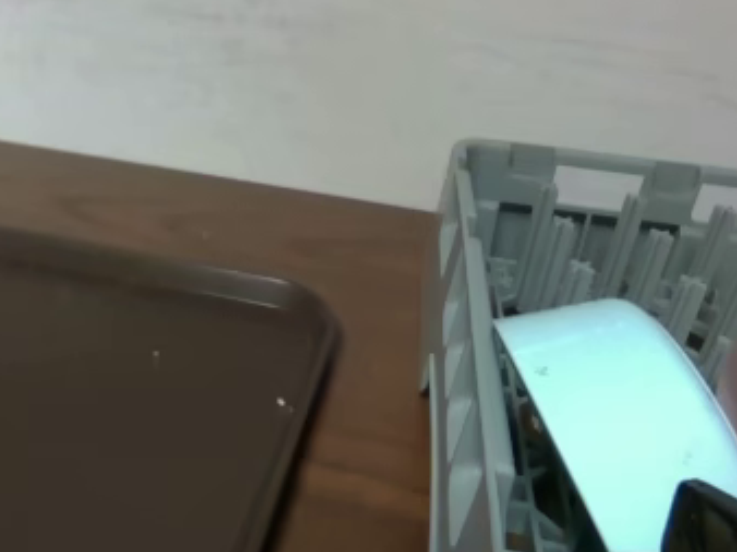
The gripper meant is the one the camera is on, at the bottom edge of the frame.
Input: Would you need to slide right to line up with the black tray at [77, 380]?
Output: No
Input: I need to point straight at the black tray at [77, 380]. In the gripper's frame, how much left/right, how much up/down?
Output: 12.0 centimeters to the left, 12.8 centimeters down
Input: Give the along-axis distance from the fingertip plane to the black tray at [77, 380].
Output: 24.7 centimeters
